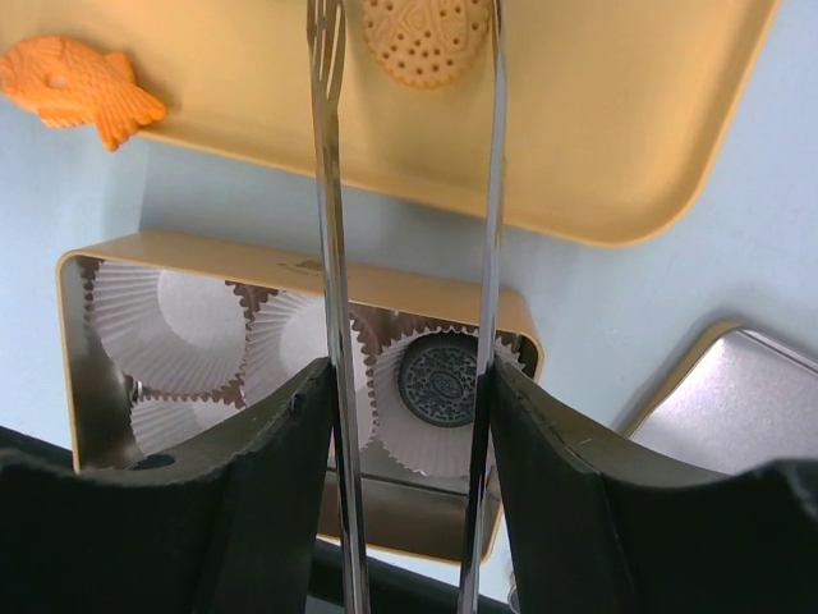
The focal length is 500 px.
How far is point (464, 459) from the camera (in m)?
0.23
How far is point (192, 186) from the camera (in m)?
0.23
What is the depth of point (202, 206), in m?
0.23
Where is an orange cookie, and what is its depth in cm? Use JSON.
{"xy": [426, 39], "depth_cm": 18.5}
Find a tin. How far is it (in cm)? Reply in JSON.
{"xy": [294, 264], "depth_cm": 21.3}
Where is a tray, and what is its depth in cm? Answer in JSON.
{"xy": [577, 129], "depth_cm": 19.9}
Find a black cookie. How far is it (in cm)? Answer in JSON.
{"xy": [442, 377], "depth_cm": 22.3}
